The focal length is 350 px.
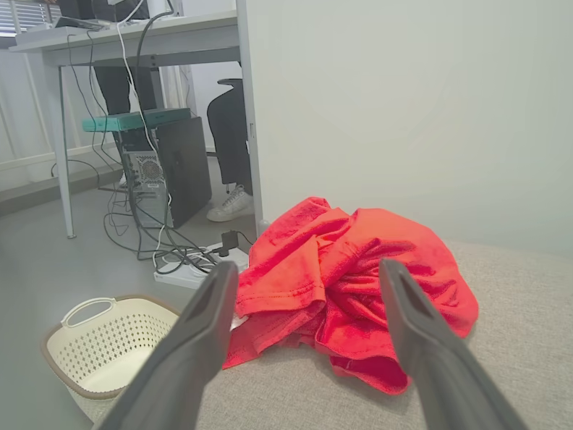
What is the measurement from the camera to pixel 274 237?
401 millimetres

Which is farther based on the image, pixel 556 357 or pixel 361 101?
pixel 361 101

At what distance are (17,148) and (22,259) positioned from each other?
1019mm

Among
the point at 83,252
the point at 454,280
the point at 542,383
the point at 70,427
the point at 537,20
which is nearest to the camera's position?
the point at 542,383

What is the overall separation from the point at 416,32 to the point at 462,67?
0.113 meters

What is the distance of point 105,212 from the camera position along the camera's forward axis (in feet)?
6.557

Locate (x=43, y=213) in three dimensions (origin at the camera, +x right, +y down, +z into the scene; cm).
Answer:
(-134.9, -0.2, 206.3)

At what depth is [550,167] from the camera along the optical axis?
65.4 centimetres

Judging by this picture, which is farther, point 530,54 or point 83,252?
point 83,252

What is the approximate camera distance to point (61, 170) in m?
1.486

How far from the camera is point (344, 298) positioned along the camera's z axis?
30.1 centimetres

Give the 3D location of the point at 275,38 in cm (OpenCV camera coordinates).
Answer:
(-2.3, -39.3, 83.1)

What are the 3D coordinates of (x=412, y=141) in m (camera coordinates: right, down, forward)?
(0.271, -0.158, 0.764)

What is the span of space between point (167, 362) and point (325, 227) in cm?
27.8

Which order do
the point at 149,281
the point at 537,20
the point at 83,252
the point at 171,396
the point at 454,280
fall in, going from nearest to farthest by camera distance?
the point at 171,396, the point at 454,280, the point at 537,20, the point at 149,281, the point at 83,252

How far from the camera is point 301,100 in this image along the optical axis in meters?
0.852

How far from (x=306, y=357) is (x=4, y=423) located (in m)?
0.793

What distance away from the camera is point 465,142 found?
2.340 ft

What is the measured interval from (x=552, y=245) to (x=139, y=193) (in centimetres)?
150.6

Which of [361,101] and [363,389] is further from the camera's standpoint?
[361,101]

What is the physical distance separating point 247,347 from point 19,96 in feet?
8.246

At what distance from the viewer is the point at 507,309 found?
327 mm

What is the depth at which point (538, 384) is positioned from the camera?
24.1 centimetres
